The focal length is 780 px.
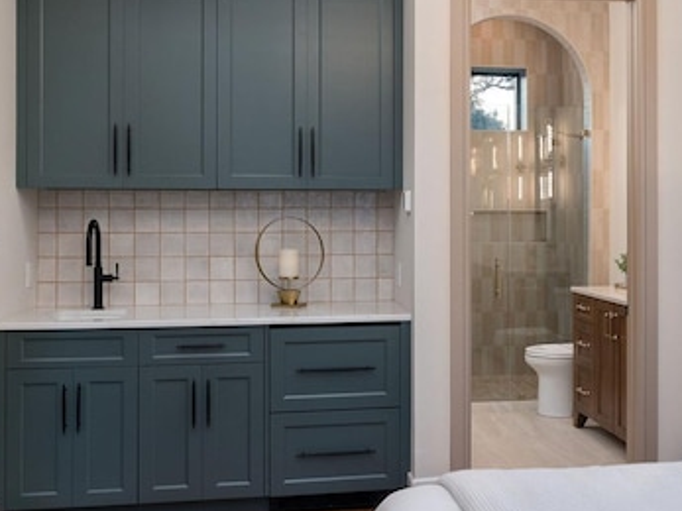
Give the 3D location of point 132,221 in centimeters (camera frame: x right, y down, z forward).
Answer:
(-101, -17, 396)

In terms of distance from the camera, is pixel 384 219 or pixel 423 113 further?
pixel 384 219

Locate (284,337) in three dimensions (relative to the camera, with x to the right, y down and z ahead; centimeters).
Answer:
(-24, 35, 344)

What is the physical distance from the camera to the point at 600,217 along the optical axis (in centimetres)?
518

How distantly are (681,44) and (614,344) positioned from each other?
1.57 m

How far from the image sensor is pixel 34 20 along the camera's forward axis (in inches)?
139

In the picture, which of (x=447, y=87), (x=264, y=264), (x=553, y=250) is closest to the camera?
(x=447, y=87)

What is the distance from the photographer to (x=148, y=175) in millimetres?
3620

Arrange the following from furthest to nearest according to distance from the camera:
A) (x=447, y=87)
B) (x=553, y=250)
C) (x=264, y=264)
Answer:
1. (x=553, y=250)
2. (x=264, y=264)
3. (x=447, y=87)

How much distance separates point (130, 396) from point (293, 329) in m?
0.72

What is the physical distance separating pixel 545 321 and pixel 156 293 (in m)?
2.86

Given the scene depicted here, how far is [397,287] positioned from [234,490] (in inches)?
47.0

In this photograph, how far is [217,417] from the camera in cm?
343

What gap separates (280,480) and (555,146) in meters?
3.21

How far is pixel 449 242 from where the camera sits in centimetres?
334

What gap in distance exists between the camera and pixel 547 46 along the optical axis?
5471 mm

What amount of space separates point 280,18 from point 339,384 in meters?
1.69

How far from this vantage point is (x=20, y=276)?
367 centimetres

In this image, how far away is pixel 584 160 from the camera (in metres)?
5.27

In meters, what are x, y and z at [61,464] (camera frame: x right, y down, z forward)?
(-1.14, 0.86, 3.41)

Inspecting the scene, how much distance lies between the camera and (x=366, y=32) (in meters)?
3.64

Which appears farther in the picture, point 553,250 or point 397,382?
point 553,250
